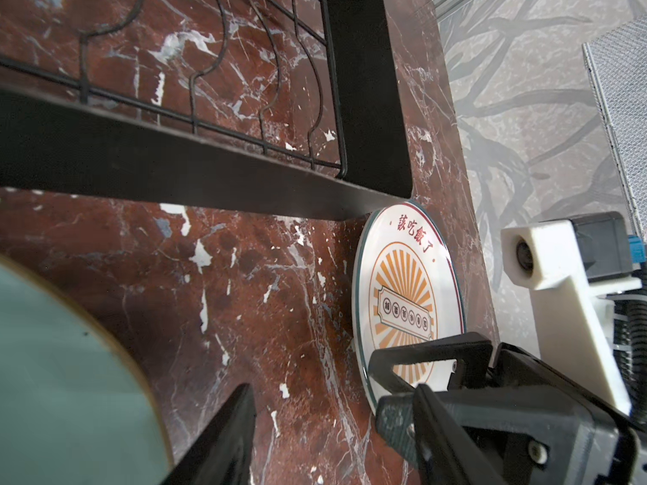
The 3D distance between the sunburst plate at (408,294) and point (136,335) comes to 0.22 metres.
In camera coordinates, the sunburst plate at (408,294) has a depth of 0.27 metres.
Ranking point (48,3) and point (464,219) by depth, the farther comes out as point (464,219).
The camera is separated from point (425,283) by 0.30 metres.
